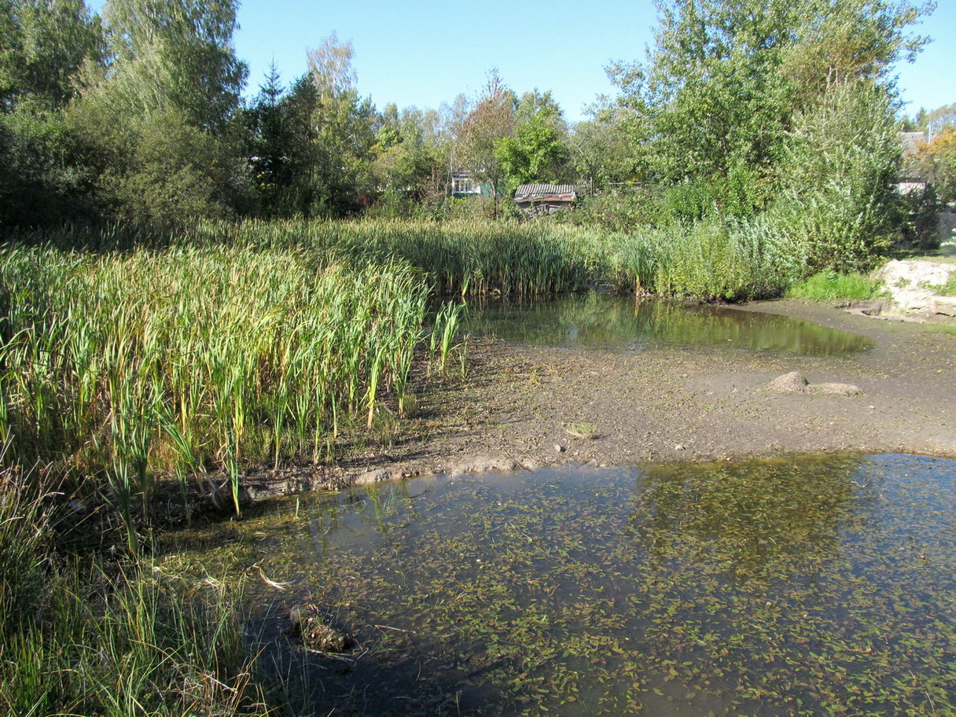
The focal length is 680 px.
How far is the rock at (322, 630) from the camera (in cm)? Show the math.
Edge pixels: (292, 607), (347, 652)
Real size ~ 29.4 cm
Apparent size = sqrt((347 - 292)**2 + (652 - 607)**2) = 71 px
Distance = focal length * real size / apparent size = 680 * 29.4 / 71 = 281.6 cm
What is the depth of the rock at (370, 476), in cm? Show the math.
Edge pixels: (353, 480), (390, 473)
Real size ~ 25.5 cm
Apparent size = sqrt((390 - 353)**2 + (480 - 473)**2) = 38 px
Distance = focal length * real size / apparent size = 680 * 25.5 / 38 = 456.3 cm
